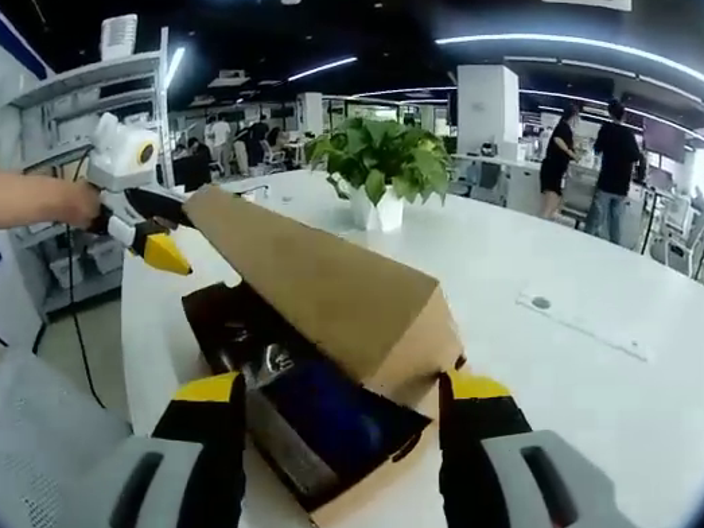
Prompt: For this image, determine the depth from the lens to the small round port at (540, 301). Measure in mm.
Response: 432 mm.

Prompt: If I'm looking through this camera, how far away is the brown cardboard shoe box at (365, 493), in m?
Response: 0.188 m.

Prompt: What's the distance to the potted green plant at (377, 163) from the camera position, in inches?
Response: 24.6 in.

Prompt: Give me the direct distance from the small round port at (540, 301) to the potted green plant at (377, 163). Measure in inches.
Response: 18.0 in.

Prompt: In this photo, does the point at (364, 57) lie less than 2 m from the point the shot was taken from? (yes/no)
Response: No.

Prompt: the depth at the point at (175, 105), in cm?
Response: 486.4 cm.

